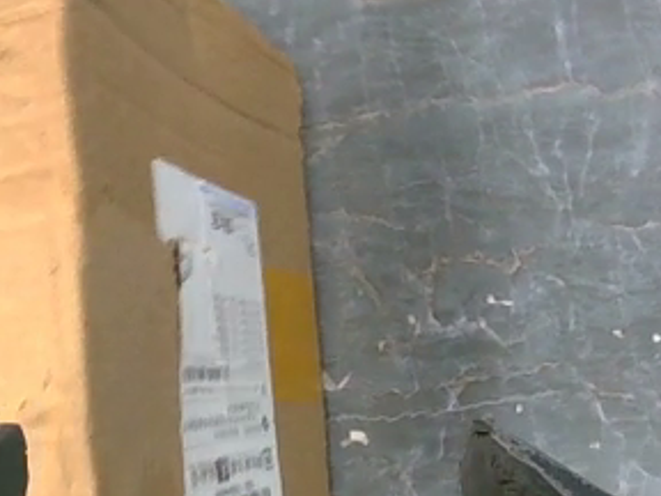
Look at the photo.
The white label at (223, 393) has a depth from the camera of 10.3 in.
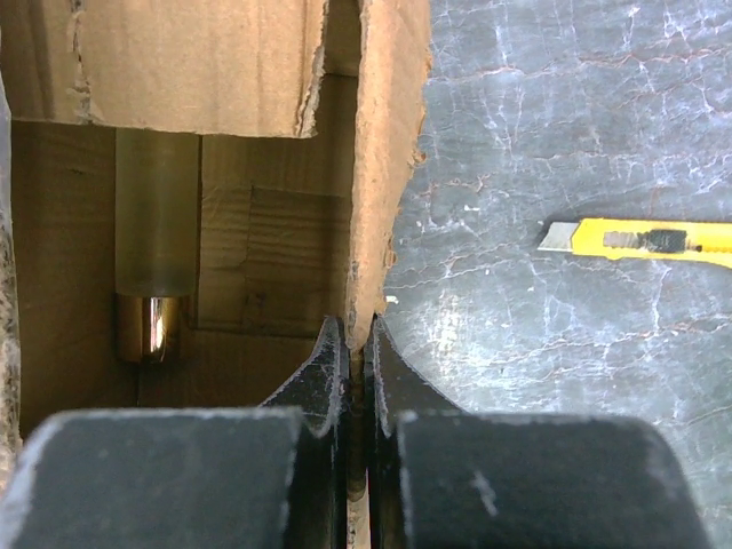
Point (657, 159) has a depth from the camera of 10.8 in.
